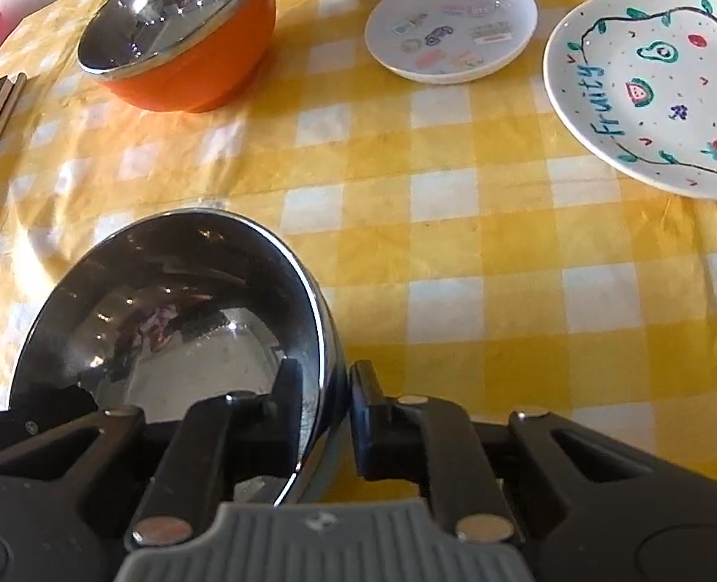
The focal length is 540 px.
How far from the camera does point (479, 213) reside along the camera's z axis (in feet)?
0.729

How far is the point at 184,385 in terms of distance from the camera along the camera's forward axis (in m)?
0.168

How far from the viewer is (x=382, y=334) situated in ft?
0.693

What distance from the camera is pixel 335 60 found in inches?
11.49

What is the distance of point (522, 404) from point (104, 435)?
0.471 ft

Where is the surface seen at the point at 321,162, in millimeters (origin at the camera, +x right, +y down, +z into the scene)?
(-17, -62, 260)

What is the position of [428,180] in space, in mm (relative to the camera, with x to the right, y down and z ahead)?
(31, -48, 236)

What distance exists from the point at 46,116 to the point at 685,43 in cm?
44.6

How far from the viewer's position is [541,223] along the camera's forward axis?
0.692ft

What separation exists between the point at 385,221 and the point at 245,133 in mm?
105

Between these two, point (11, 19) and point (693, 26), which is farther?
point (11, 19)

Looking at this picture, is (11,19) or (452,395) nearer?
(452,395)

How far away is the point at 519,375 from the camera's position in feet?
0.618

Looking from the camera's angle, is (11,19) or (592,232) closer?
(592,232)

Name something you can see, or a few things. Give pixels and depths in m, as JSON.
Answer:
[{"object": "painted plate", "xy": [682, 91], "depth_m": 0.208}]

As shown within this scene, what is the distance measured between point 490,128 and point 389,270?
8.3cm

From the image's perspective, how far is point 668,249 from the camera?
0.189m

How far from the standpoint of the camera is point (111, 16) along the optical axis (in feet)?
0.942
